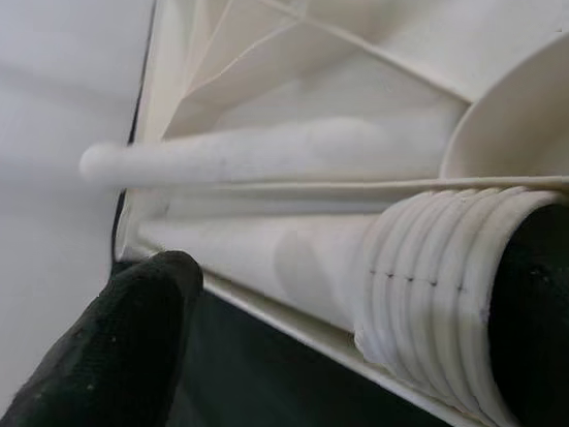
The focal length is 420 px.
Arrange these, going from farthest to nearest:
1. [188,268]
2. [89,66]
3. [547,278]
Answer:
[89,66]
[188,268]
[547,278]

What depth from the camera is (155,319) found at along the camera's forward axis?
0.241ft

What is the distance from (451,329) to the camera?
0.068m

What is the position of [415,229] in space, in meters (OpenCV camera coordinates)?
(0.024, 0.003, 0.075)

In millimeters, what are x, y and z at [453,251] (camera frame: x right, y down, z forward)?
(28, 6, 68)

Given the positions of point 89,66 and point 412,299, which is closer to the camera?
point 412,299

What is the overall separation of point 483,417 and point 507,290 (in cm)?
2.4

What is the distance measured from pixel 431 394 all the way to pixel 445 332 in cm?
1.7

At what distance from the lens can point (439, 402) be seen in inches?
2.83

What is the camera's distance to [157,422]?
78mm

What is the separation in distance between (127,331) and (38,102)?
2.000ft

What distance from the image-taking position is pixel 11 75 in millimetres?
553

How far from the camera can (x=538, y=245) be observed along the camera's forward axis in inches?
2.48

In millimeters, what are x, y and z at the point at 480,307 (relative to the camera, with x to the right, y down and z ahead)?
(31, 15, 65)

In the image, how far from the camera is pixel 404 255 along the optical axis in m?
0.075

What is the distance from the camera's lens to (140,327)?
70mm

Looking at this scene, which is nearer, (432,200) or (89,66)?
(432,200)

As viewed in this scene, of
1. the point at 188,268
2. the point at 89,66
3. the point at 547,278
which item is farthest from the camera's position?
the point at 89,66

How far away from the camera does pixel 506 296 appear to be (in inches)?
2.51

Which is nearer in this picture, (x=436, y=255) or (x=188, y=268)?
(x=436, y=255)

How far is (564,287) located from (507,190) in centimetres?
1.8
